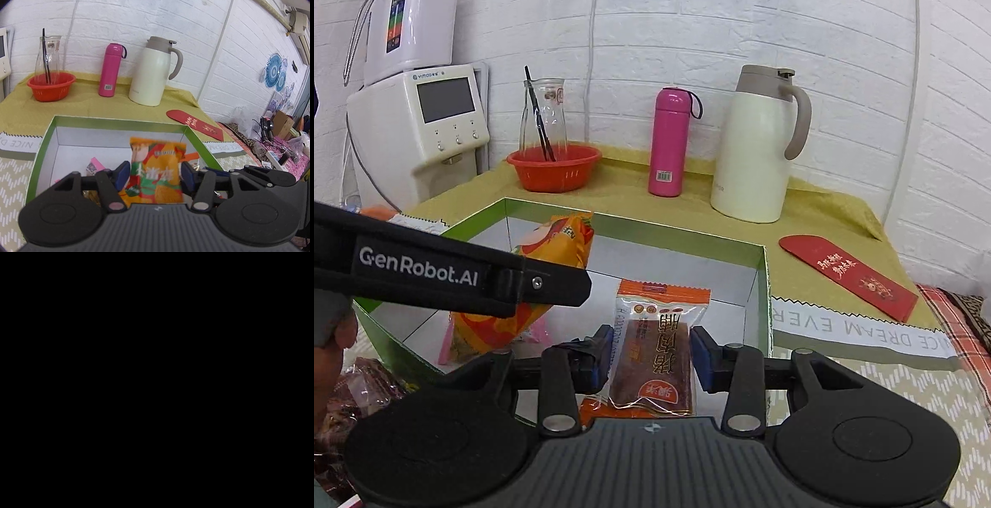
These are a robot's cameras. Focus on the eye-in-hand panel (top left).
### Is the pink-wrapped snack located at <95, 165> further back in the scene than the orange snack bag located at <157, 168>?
yep

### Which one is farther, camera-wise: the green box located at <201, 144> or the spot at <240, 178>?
green box located at <201, 144>

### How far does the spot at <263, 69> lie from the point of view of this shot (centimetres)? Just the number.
80.4

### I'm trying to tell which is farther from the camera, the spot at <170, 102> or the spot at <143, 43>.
spot at <170, 102>

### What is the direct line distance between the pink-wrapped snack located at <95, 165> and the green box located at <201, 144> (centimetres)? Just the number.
19.9

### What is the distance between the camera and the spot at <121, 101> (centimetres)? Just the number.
51.7

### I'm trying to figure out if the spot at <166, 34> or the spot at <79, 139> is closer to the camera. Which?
spot at <79, 139>

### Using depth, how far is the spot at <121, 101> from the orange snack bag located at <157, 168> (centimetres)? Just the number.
42.9

